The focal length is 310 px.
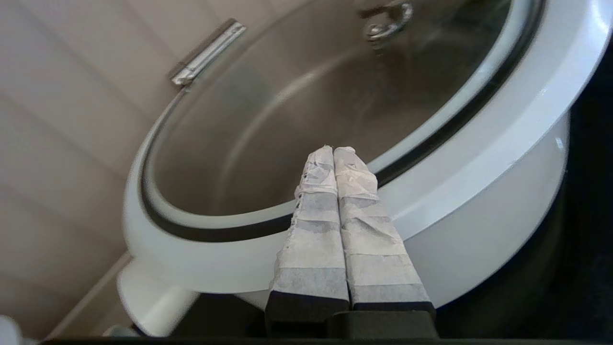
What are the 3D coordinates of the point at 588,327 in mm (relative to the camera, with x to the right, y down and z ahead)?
(147, 79, 163)

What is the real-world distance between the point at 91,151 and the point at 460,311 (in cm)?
40.2

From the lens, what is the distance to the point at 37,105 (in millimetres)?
320

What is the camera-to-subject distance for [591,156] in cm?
21.4

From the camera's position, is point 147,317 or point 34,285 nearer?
point 147,317

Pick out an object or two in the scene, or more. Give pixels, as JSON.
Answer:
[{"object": "lid", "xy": [288, 106]}]

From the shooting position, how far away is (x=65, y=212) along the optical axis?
1.192ft

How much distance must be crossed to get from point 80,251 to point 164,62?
0.255 metres

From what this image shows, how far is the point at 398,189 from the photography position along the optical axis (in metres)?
0.117

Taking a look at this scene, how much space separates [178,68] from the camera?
15.57 inches

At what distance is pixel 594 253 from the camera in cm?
18.2

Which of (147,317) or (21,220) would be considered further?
(21,220)

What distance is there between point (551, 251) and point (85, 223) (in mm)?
462

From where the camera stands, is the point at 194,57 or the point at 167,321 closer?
the point at 167,321

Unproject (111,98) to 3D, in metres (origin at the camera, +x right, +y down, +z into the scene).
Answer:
(-0.226, -0.090, 0.360)

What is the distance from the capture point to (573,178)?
21.3 centimetres

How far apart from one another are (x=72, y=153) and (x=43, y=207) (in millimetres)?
68

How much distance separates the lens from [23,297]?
360 mm
